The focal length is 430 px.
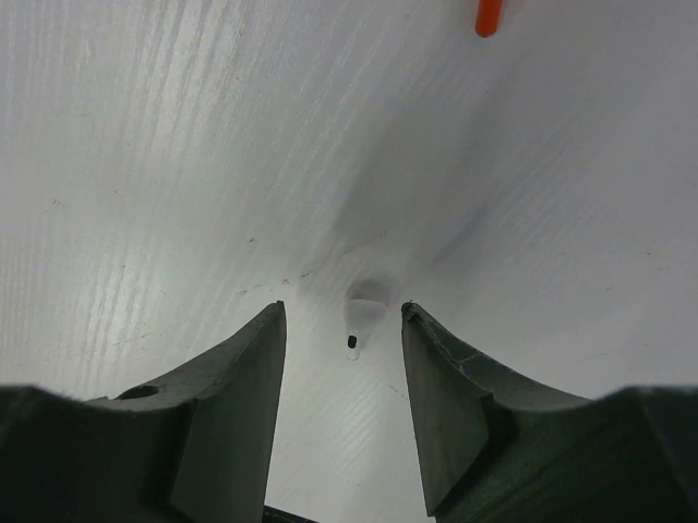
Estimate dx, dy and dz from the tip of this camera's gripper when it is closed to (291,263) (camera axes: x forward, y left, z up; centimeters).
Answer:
(0.8, 1.9, 1.7)

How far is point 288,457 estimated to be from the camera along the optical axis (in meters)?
0.23

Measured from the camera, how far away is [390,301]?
0.17 meters

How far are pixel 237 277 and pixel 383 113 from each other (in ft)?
0.27

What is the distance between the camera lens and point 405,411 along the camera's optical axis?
0.658 ft

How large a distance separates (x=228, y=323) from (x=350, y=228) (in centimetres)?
6.8

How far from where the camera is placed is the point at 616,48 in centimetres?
11.3

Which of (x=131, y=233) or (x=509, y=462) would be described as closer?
(x=509, y=462)

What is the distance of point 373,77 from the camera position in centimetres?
12.1

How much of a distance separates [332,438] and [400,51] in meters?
0.18

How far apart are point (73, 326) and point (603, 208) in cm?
21.2

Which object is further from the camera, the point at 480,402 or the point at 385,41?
the point at 385,41

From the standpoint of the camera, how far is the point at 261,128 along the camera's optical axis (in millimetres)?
131

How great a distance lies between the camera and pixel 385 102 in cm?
12.4

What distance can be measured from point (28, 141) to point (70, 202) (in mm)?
22

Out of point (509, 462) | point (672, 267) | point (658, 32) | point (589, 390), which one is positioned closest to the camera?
point (509, 462)

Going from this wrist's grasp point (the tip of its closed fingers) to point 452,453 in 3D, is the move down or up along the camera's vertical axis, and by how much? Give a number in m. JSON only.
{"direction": "down", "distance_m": 0.020}

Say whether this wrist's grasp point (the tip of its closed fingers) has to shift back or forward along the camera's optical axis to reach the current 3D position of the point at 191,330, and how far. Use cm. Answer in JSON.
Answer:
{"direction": "forward", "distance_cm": 3.0}

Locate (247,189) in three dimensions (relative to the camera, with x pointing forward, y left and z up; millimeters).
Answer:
(142, 34, 25)

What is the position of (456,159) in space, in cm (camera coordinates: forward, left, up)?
(13.2, -3.4, 3.2)

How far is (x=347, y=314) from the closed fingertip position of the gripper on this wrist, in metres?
0.02

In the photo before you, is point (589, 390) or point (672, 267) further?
point (589, 390)

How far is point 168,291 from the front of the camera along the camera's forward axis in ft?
0.55

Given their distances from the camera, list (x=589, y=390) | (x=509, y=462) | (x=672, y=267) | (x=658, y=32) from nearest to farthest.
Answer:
(x=509, y=462)
(x=658, y=32)
(x=672, y=267)
(x=589, y=390)

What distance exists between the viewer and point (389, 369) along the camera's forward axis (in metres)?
0.19

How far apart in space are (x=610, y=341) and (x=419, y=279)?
84 mm

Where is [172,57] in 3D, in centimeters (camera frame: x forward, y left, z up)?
(12.1, 5.0, 5.9)
